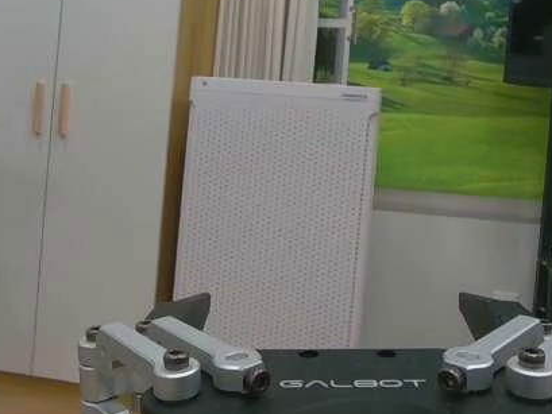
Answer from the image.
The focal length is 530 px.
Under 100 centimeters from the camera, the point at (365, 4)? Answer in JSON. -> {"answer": false}
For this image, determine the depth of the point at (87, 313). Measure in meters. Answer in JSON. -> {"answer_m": 1.730}
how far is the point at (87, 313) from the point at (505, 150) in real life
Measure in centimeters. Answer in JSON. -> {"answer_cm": 153.9}
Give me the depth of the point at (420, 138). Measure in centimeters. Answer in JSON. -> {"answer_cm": 195.4}
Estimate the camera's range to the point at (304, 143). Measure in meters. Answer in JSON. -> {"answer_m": 1.513}
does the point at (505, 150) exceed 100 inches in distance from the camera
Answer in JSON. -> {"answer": false}
